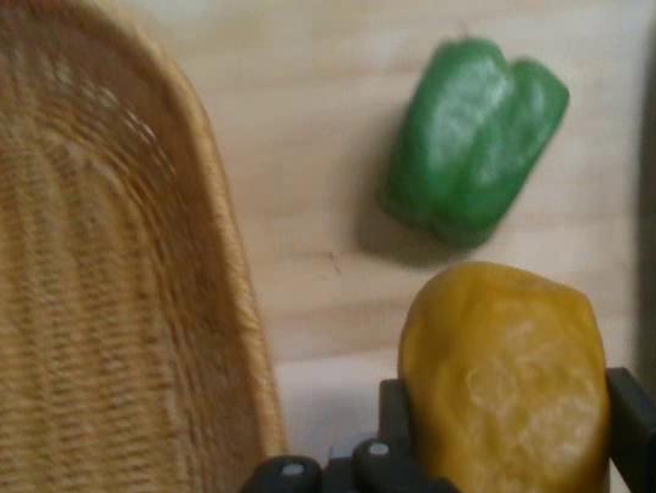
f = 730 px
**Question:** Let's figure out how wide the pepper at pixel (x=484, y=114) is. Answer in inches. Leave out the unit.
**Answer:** 2.2

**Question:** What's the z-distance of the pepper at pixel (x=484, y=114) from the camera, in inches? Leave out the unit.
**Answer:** 11.9

